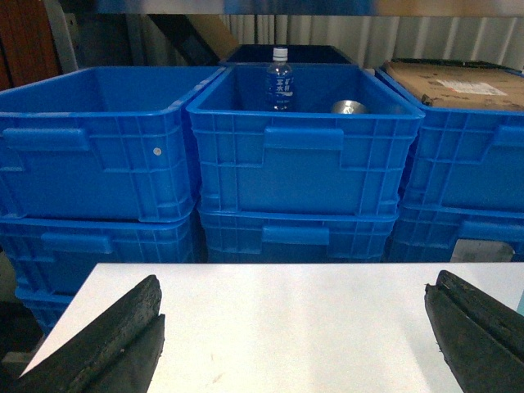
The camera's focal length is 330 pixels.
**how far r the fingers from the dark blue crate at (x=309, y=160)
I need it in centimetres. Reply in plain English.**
Around 37.1 cm to the dark blue crate at (x=309, y=160).

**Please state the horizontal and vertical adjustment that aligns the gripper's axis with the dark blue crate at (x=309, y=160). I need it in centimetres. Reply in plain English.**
The sideways and vertical offset from the gripper's axis to the dark blue crate at (x=309, y=160) is 4.9 cm to the right and 10.9 cm down.

